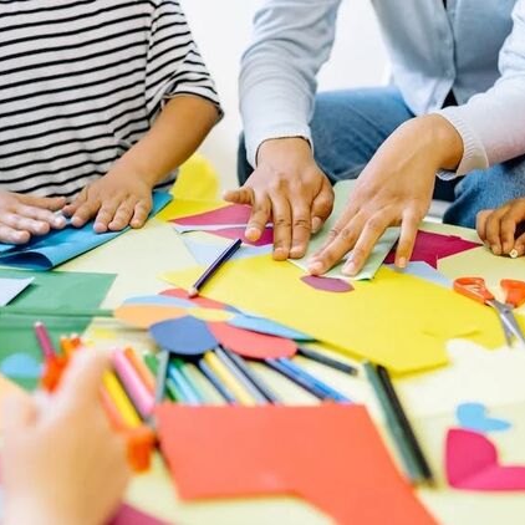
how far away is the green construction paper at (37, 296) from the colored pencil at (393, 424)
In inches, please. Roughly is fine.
Best guess: 16 inches.
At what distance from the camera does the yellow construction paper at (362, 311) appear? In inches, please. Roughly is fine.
Maybe 46 inches.
